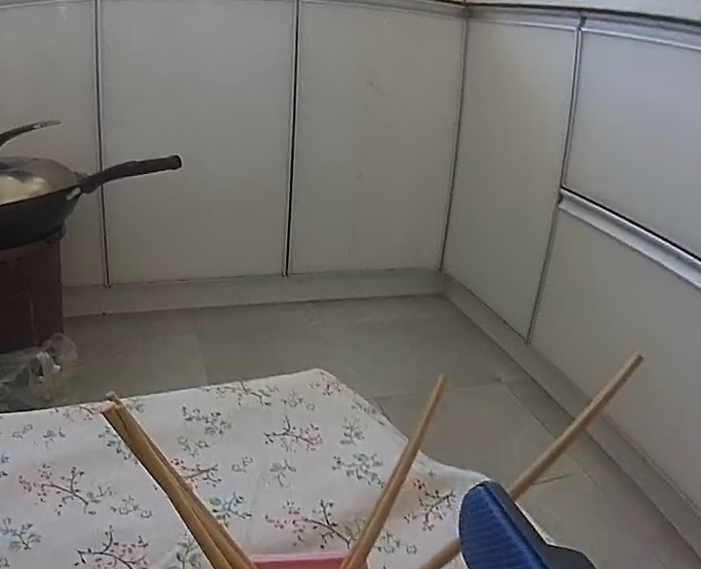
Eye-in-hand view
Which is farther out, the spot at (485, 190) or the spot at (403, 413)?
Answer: The spot at (485, 190)
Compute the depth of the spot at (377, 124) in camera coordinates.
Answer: 1.33 m
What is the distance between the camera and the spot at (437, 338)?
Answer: 1.39 m
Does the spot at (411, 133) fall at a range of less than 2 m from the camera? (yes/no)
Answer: Yes
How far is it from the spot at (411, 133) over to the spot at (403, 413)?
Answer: 0.64 m
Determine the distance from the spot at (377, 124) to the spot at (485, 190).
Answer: 0.28 m
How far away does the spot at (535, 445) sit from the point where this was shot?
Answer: 1.05 m
